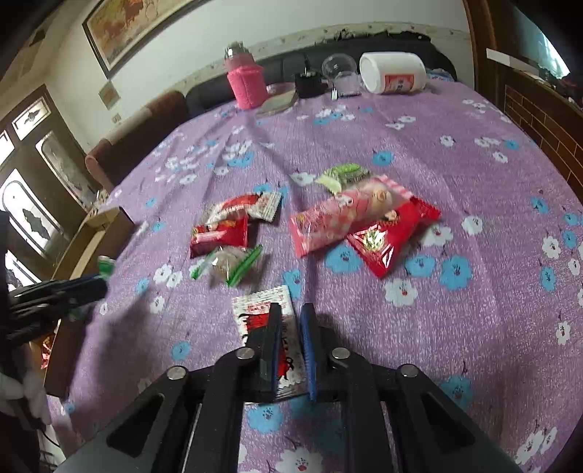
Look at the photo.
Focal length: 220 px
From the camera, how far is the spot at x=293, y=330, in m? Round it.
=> 0.13 meters
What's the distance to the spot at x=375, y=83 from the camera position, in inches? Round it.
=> 12 inches
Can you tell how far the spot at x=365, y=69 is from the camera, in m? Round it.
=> 0.29 meters
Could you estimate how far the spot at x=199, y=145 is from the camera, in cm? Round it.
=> 40 centimeters
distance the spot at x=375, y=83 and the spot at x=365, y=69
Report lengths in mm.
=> 41 millimeters
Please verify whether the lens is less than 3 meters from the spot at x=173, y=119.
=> Yes
